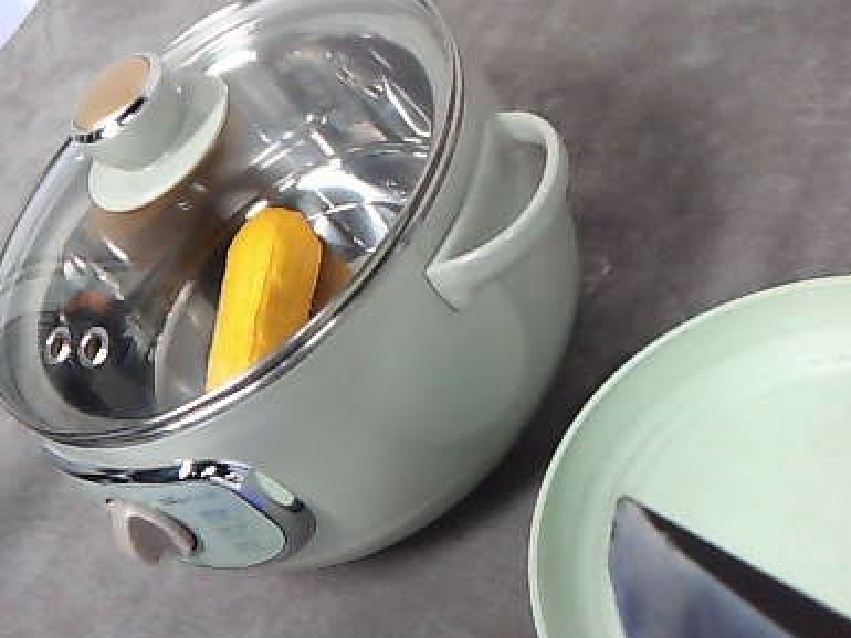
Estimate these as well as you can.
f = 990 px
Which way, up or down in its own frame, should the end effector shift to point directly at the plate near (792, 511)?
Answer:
Down.
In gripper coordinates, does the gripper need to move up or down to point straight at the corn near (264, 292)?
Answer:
Down.
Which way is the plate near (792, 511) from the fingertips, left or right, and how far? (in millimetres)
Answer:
Right 170mm.
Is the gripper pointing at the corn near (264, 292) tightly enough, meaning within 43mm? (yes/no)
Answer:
No.
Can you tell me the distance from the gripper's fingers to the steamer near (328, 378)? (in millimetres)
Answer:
About 206mm.
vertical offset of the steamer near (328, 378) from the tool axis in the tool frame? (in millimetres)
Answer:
Down 66mm.
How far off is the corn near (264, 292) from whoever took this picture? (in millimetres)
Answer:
About 440mm.
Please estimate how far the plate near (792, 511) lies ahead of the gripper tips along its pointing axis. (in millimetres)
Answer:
About 184mm.
